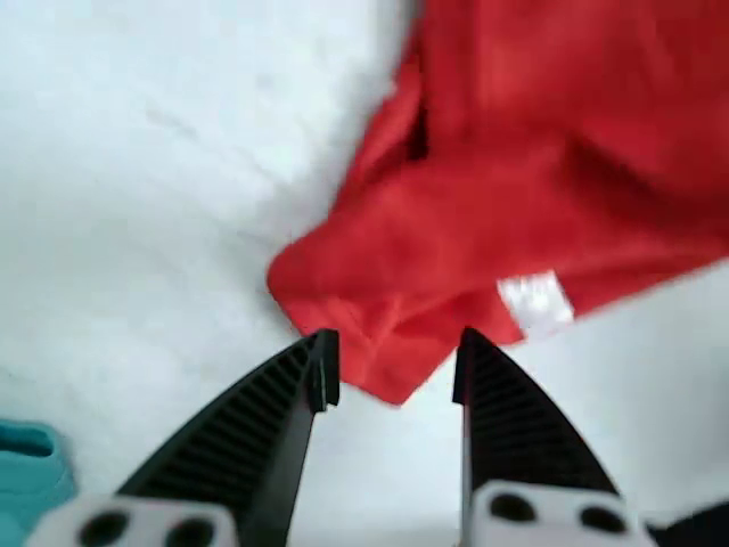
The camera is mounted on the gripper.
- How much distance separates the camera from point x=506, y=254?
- approximately 6.3 inches
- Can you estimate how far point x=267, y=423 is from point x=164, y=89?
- approximately 3.9 inches
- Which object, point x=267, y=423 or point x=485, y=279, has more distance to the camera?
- point x=485, y=279
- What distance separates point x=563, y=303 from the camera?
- approximately 7.2 inches
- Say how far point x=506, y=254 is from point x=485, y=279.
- approximately 0.4 inches
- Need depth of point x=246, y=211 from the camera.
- approximately 6.5 inches
